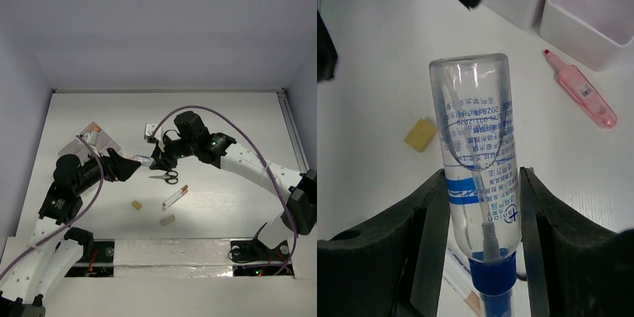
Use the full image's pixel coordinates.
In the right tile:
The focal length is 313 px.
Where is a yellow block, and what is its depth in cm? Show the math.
Pixel: (421, 135)
Opposite edges: (412, 146), (429, 123)
Size in pixels = sqrt((429 - 412)^2 + (146 - 123)^2) = 29 px
True size: about 3.1 cm
Depth = focal length * true size / size in pixels = 313 * 3.1 / 29 = 33.5 cm
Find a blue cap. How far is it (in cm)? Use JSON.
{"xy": [494, 276], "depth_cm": 13.7}
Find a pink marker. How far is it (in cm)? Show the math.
Pixel: (582, 91)
Opposite edges: (545, 49), (612, 127)
Size in pixels = sqrt((612 - 545)^2 + (127 - 49)^2) = 103 px
True size: about 11.7 cm
Depth = focal length * true size / size in pixels = 313 * 11.7 / 103 = 35.6 cm
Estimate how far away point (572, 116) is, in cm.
35.5
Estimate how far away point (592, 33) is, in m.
0.307
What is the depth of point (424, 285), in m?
0.089
